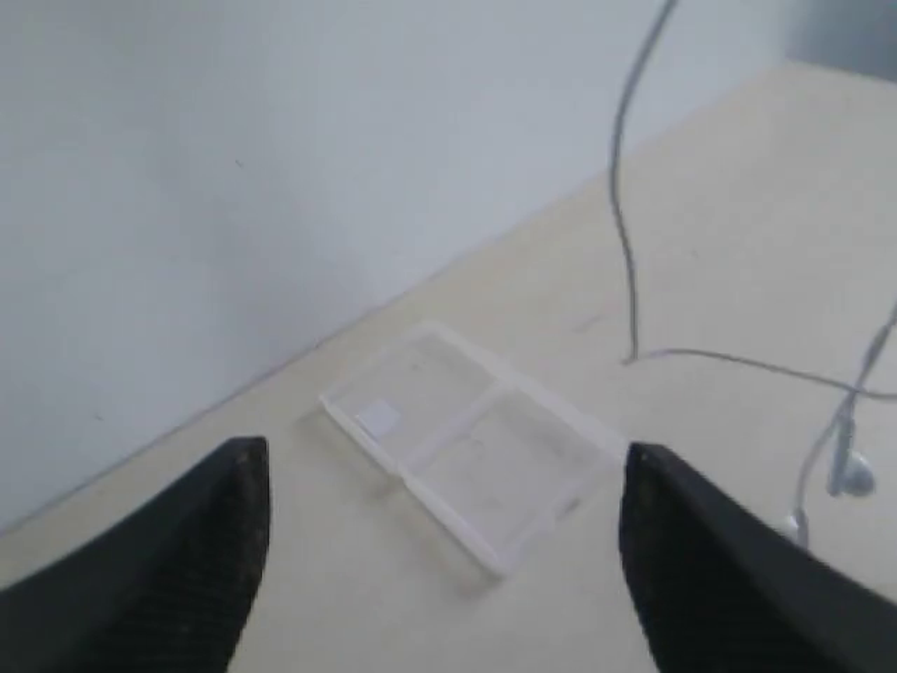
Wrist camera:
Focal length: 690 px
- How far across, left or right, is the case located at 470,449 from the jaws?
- Roughly 1.5 centimetres to the right.
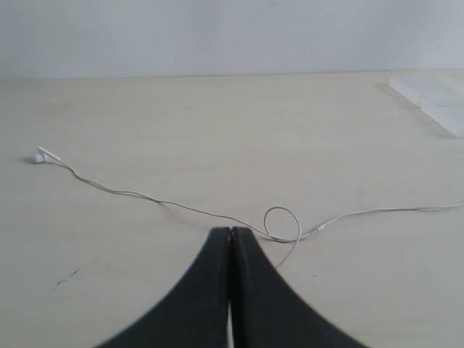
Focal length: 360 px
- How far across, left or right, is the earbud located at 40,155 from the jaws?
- Roughly 24.3 centimetres to the left.
